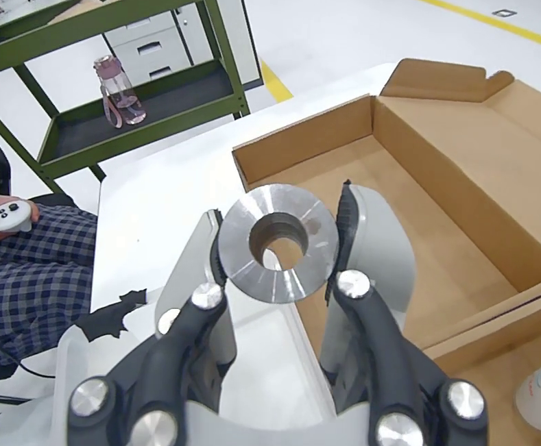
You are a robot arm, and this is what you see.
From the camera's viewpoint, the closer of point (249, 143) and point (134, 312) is point (134, 312).
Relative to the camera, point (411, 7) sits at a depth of 2191 mm.
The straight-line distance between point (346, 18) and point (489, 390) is 2649 mm.
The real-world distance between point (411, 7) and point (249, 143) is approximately 2487 mm.
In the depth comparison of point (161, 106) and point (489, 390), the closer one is point (489, 390).
